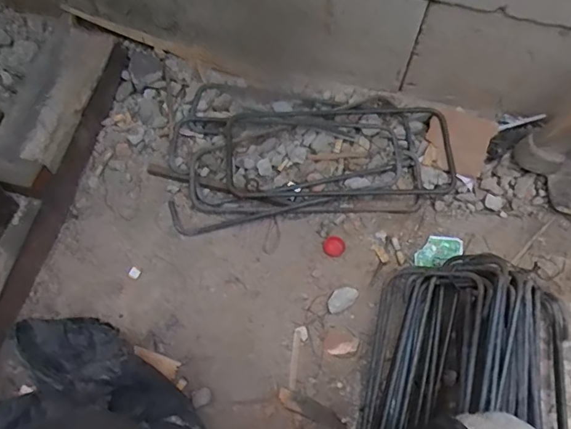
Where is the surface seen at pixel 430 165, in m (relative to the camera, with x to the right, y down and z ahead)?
(0.231, -0.078, 0.768)

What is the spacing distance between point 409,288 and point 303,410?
0.208m

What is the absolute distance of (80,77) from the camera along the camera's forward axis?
77.3 cm

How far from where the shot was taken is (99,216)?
2.414 ft

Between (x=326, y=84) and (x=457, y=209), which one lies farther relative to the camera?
(x=326, y=84)

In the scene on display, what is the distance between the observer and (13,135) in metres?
0.718

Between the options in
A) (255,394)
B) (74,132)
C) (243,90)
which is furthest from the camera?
(243,90)

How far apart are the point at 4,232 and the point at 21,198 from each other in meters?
0.052

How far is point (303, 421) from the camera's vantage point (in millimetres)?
624

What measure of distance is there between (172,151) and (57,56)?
0.774 ft

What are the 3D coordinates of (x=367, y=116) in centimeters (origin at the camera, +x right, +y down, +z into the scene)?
(13.6, -16.3, 80.8)

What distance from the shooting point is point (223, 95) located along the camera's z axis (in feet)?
2.697

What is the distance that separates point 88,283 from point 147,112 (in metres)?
0.283

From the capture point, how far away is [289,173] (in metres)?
0.768

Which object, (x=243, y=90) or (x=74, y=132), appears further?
(x=243, y=90)

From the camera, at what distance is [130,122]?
2.592 ft

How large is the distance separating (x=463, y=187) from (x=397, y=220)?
12.0 centimetres

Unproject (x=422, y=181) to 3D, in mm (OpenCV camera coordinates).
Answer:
(216, -52, 762)

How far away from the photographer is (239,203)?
729 mm

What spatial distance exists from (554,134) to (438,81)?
0.201m

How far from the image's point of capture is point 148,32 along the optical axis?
829 millimetres

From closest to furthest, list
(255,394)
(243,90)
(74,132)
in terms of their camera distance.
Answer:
(255,394), (74,132), (243,90)

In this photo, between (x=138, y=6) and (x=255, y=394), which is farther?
(x=138, y=6)
